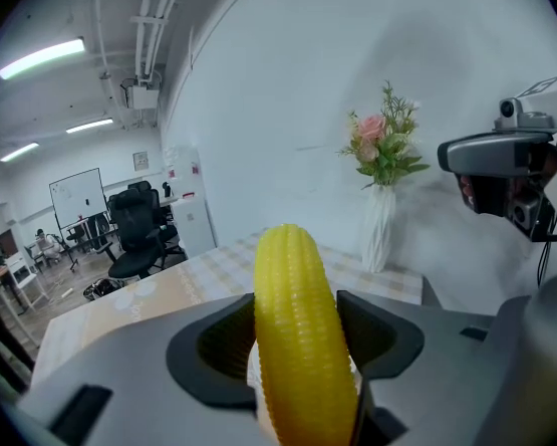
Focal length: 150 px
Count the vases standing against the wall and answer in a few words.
One vase
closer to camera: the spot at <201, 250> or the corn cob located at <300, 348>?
corn cob located at <300, 348>
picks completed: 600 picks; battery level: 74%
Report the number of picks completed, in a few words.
600 picks
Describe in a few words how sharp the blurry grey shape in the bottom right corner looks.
Out of focus
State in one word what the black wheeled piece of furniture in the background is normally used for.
Sitting
